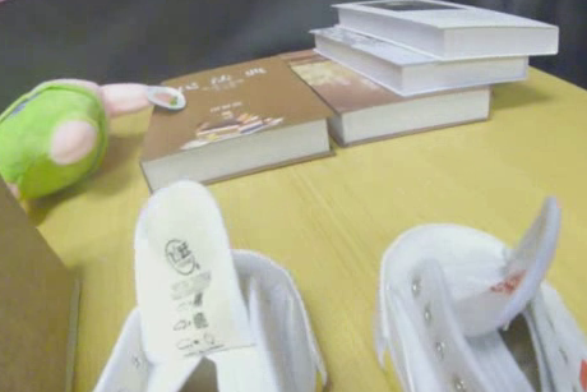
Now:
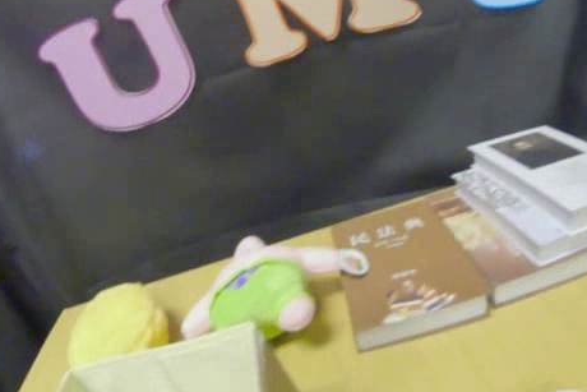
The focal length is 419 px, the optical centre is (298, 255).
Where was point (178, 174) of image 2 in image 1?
[17, 54]
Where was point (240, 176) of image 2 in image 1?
[80, 53]
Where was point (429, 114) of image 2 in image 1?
out of view
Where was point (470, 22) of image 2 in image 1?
out of view
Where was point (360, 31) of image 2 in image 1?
out of view
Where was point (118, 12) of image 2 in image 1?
out of view
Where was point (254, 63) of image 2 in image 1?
out of view
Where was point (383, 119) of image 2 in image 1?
out of view
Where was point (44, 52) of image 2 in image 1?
out of view
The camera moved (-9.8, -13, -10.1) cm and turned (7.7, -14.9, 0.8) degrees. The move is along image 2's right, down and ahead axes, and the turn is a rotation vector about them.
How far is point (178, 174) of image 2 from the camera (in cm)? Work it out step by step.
In image 1: (17, 54)
Lens distortion: too large to triangulate
Depth by eye ≈ 76.7 cm
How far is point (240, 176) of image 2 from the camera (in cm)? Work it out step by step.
In image 1: (80, 53)
Lens distortion: too large to triangulate
Depth by eye ≈ 78.1 cm
